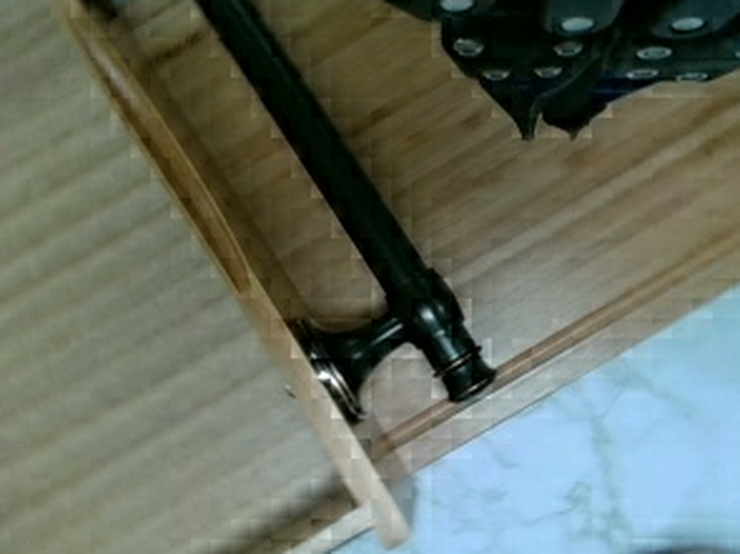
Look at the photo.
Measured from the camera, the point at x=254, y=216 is 40.1 centimetres away.
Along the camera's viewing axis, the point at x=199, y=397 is 39.3 centimetres out.
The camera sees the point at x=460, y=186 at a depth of 39.1 centimetres.
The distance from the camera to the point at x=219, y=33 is 35.3 centimetres.
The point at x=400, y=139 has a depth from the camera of 39.4 centimetres.
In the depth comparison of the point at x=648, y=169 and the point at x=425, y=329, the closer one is the point at x=425, y=329.
